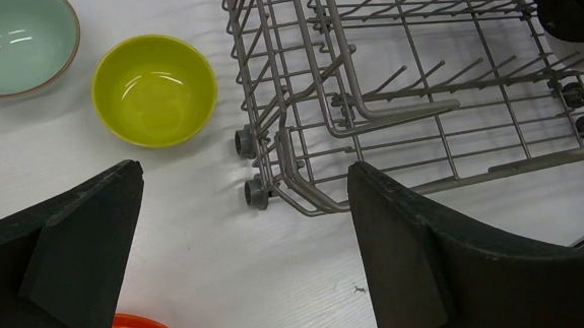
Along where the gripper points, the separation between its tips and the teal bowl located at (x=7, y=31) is 22.4 cm.
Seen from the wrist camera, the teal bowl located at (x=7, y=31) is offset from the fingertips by 23.6 cm to the left.
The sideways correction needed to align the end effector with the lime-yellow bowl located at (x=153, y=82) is 10.5 cm to the left.
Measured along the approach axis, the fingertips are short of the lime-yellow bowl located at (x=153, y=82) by 21.1 cm.
